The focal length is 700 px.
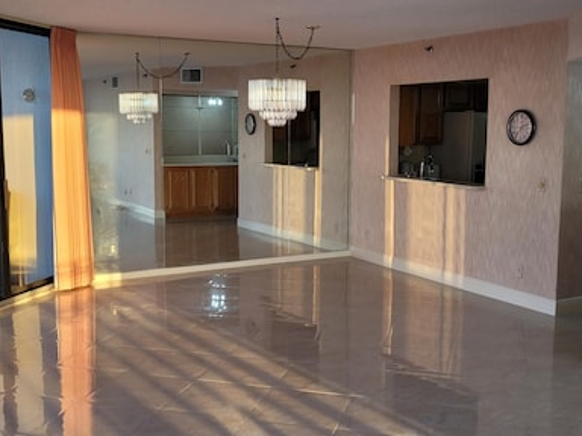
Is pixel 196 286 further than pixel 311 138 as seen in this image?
No

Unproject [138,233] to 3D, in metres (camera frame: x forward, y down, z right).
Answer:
(8.07, 0.18, -1.75)

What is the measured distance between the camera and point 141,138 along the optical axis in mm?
7698

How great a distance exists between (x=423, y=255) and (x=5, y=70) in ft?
14.4

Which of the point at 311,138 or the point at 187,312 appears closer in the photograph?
the point at 187,312

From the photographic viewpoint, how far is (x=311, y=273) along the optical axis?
7528 mm

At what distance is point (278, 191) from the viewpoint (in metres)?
9.17

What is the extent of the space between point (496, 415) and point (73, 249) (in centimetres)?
435

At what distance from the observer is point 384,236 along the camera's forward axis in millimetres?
7924

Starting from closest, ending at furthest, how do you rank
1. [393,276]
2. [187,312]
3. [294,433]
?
[294,433], [187,312], [393,276]

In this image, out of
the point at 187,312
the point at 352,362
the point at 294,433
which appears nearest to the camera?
the point at 294,433

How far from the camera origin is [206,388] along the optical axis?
419 centimetres

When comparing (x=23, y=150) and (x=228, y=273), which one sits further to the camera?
(x=228, y=273)

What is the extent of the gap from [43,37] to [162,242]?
283 cm

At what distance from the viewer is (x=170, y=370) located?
4510 millimetres

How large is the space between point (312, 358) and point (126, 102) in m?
3.88

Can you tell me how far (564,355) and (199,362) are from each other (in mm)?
2526

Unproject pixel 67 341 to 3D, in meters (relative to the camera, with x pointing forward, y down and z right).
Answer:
(5.13, 0.90, -1.62)

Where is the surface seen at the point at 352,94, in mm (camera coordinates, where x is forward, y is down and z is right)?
(8216, -1457, 726)

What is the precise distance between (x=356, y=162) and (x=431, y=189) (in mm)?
1313

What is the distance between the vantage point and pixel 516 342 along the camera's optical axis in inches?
200

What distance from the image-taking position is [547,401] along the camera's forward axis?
3.98m

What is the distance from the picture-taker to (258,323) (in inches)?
220
